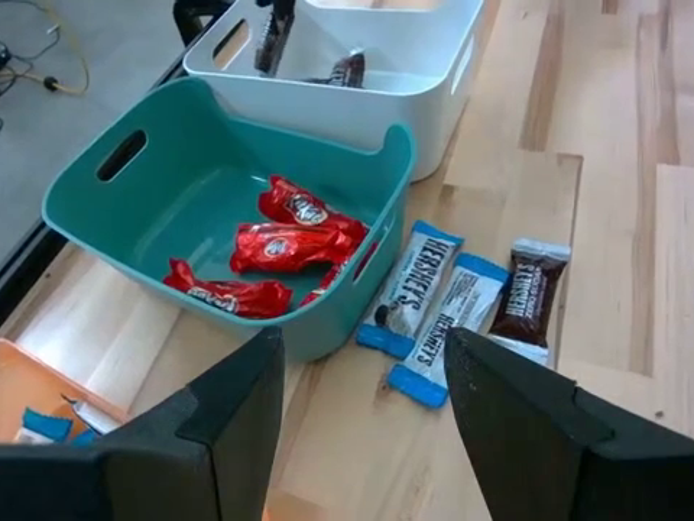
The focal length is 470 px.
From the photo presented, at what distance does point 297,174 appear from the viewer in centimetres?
33.7

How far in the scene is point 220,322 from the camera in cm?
23.8

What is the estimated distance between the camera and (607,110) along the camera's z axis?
1.159ft

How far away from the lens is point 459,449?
0.233 meters

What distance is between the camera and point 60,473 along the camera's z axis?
34 mm

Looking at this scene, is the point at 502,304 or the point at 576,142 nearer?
the point at 502,304

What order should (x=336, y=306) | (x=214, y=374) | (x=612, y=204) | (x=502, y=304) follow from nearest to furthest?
1. (x=214, y=374)
2. (x=336, y=306)
3. (x=502, y=304)
4. (x=612, y=204)

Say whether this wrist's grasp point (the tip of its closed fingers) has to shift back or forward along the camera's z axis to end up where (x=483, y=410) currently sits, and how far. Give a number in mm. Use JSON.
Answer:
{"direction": "back", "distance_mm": 23}

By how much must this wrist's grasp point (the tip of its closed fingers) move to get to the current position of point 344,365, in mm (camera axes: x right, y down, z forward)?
(-6, 40, 158)

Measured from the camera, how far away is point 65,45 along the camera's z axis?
246.0 centimetres

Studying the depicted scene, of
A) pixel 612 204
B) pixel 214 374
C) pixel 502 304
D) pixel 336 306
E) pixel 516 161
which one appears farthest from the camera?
pixel 516 161

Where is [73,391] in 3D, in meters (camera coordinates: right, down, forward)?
(-0.139, 0.066, 0.229)

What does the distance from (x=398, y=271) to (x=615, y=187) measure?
0.512 ft

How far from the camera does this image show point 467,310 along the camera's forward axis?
26.2 cm

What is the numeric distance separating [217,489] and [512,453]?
1.84 inches

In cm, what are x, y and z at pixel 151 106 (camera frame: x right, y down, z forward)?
(-13.7, -10.7, 31.9)

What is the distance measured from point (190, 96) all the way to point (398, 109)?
154 millimetres

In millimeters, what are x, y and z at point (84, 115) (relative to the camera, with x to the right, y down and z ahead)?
(-1180, -654, 2040)

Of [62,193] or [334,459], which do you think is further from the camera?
[62,193]

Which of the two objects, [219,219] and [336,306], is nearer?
[336,306]

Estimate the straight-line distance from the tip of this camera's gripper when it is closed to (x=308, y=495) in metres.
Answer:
0.157

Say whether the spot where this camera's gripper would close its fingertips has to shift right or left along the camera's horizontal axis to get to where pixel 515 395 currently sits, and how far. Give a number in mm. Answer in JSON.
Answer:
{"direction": "right", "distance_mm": 22}

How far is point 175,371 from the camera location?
28.2 centimetres

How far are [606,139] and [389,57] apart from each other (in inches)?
7.11

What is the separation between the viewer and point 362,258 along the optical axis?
0.221m

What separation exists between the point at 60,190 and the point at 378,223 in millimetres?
202

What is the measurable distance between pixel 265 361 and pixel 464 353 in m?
0.039
